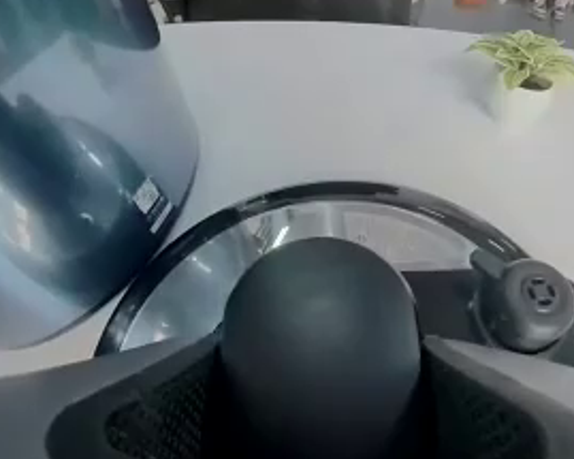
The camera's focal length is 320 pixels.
1. Estimate depth: point (x=455, y=24). Round it. Spell it out.
seventy-five inches
2. Quick one: depth of point (x=547, y=16)? Round it. Spell it out.
seventy-five inches
3. i need the depth for point (x=246, y=26)
Round it. Spell it out.
fifteen inches
4. Which one is more in the foreground, point (x=229, y=122) or point (x=267, y=173)?
point (x=267, y=173)
